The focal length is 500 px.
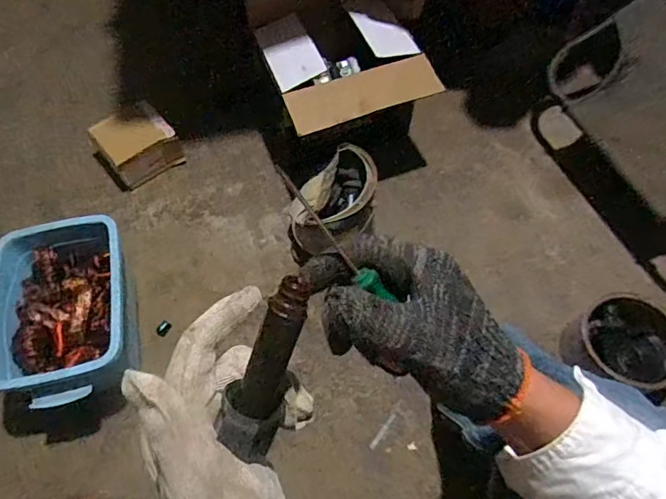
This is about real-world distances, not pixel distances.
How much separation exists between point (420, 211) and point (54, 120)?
0.832m

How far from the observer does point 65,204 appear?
40.09 inches

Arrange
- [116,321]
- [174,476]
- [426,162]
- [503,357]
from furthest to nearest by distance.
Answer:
[426,162] → [116,321] → [503,357] → [174,476]

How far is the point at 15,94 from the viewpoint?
1.158 m

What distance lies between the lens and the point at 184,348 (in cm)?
27.4

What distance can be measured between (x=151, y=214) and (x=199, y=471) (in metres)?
0.824

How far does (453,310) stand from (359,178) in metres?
0.638

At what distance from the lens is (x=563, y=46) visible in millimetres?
1024

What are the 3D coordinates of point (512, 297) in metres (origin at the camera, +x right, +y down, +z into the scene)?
(0.319, 0.086, 0.896)

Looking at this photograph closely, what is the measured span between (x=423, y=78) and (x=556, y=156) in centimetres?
34.6

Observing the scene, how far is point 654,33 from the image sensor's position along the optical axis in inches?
34.00

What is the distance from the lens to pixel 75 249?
0.832 metres

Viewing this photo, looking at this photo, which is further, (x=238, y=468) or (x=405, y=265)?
(x=405, y=265)

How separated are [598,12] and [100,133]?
0.977 metres

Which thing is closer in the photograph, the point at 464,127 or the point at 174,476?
the point at 174,476

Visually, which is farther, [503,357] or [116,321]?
[116,321]

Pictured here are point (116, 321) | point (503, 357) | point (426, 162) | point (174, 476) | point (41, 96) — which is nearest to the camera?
point (174, 476)

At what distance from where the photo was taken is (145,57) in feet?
3.361

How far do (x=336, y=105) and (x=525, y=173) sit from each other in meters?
0.412

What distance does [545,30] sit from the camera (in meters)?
1.040

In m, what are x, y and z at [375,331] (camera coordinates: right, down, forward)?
(0.020, 0.040, 0.242)

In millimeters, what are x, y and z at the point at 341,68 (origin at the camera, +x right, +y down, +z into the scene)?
(16, -339, 933)

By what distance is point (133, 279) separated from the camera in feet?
2.980
